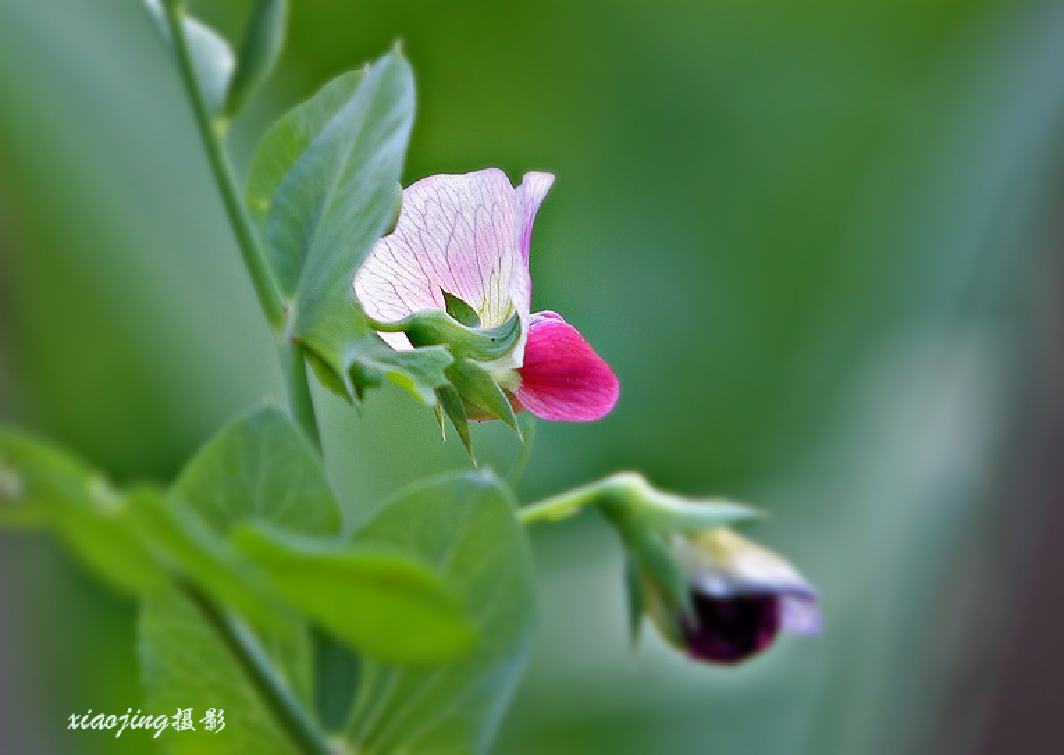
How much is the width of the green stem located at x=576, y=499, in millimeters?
3 millimeters
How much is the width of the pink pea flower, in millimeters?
26 millimeters
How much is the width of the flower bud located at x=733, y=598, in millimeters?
15 millimeters
